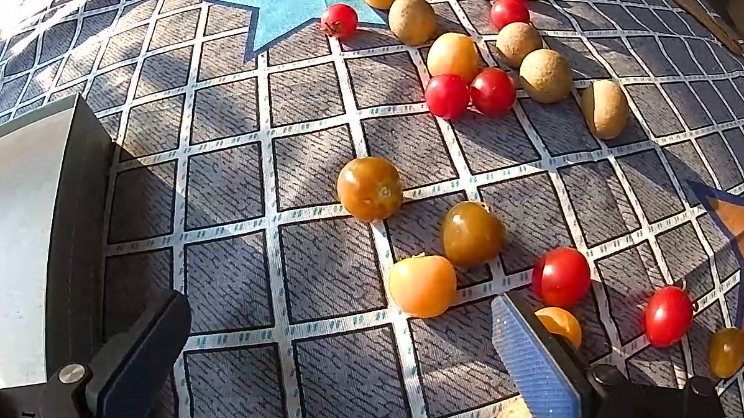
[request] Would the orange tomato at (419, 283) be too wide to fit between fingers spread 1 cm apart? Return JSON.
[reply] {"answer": true}
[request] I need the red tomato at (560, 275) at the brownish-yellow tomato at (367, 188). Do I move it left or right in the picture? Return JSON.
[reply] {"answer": "left"}
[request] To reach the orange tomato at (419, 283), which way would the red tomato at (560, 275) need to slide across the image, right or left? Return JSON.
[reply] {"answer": "left"}
